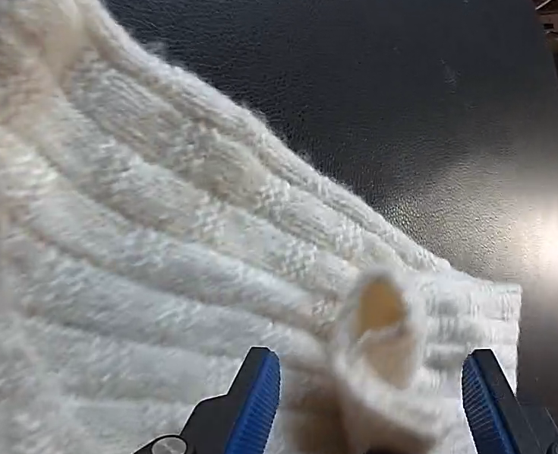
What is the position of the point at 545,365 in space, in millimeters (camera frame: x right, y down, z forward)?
(239, 129, 359)

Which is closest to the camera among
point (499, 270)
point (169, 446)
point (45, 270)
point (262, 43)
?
point (169, 446)

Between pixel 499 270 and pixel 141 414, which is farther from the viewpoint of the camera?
pixel 499 270

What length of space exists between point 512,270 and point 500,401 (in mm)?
252

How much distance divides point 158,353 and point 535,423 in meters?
0.095

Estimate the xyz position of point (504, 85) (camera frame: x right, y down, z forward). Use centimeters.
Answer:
(16.4, -10.7, 30.3)

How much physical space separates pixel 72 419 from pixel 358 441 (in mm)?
96

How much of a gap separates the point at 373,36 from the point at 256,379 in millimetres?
176

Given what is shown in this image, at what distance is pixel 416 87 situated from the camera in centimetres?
23.2

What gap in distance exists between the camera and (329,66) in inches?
7.61

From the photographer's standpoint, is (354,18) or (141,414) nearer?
(141,414)

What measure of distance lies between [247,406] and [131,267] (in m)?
0.049

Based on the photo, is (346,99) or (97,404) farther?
(346,99)

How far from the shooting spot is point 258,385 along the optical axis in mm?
102

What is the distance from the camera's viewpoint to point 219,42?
0.159m

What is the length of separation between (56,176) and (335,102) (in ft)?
0.417

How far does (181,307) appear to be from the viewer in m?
0.127

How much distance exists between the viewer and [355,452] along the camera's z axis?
149mm

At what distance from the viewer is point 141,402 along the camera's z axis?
0.114 m

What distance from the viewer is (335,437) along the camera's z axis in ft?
0.524

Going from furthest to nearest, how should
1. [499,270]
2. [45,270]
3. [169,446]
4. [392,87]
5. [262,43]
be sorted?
1. [499,270]
2. [392,87]
3. [262,43]
4. [45,270]
5. [169,446]

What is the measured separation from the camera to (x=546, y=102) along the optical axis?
361mm

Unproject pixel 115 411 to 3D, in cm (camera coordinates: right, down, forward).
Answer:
(-4.4, 4.7, 10.9)
